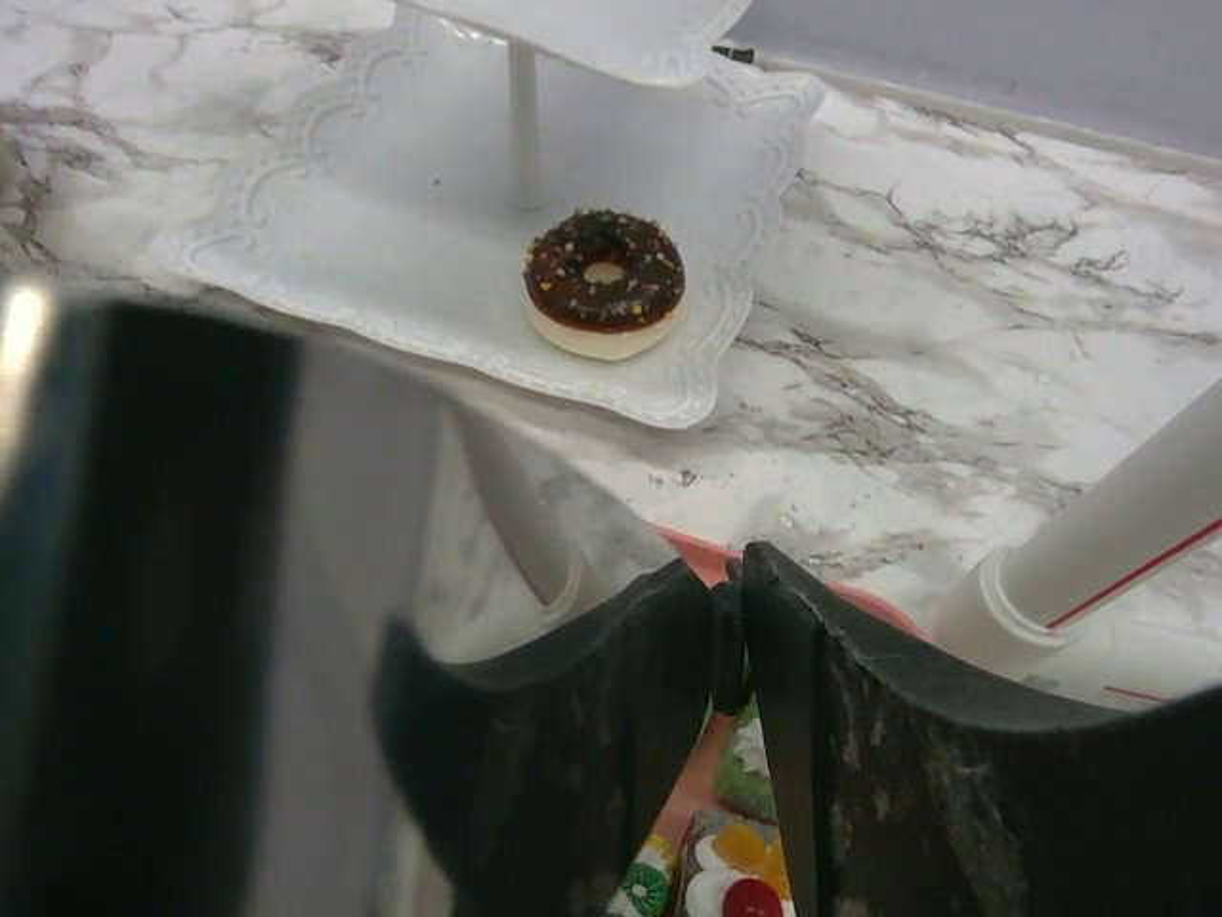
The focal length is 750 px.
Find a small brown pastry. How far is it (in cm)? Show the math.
Location: (604, 277)
Edges: (527, 265), (679, 303)
Span in the image = sqrt((679 - 527)^2 + (303 - 265)^2) = 157 px
Physical span ≈ 6.4 cm
Depth = focal length * physical span / span in the image = 750 * 6.4 / 157 = 30.6 cm
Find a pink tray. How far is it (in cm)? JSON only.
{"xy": [694, 791], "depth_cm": 22.2}
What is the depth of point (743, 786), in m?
0.201
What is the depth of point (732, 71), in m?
0.435
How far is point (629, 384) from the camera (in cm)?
30.6
